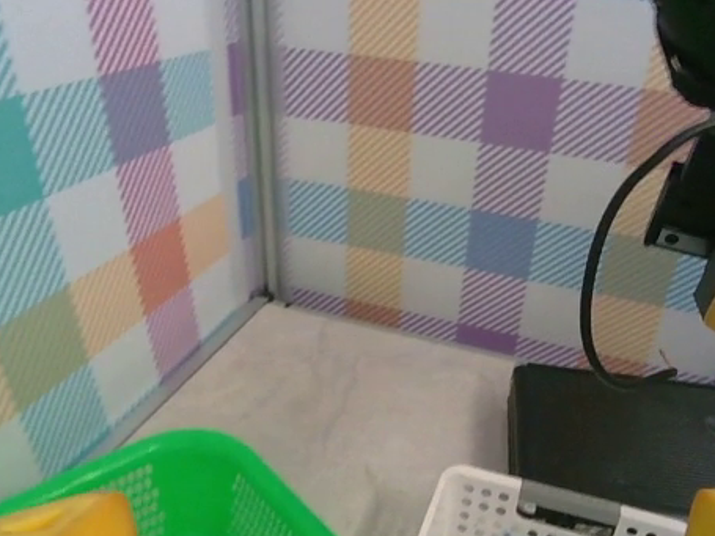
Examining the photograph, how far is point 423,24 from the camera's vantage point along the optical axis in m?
0.731

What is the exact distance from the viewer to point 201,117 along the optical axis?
752 millimetres

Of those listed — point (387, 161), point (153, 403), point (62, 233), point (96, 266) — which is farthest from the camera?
point (387, 161)

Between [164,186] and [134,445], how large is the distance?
311mm

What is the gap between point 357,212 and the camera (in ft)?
2.860

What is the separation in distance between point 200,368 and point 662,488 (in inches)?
20.58

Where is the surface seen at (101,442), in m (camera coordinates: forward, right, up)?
(0.669, -0.272, -0.187)

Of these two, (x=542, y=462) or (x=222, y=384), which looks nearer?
(x=542, y=462)

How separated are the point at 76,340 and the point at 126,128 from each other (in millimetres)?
216

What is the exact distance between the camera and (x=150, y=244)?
2.299ft

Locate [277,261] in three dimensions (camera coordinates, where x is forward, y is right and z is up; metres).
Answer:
(0.933, -0.118, 0.008)

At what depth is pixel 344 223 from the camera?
885 mm

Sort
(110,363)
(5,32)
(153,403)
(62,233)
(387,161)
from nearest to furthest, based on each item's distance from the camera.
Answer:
1. (5,32)
2. (62,233)
3. (110,363)
4. (153,403)
5. (387,161)

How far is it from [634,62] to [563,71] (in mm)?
76

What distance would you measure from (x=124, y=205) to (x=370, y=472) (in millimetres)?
370

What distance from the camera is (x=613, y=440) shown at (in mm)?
559

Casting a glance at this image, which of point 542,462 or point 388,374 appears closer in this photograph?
point 542,462

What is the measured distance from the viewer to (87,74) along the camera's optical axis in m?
0.578

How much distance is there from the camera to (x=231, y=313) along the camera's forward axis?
0.893 metres

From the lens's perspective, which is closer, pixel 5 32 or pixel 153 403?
pixel 5 32

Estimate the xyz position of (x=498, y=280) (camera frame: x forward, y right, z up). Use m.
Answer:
(0.832, 0.193, -0.017)

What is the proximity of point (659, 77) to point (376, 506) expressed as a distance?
1.776ft

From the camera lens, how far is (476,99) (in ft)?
2.442
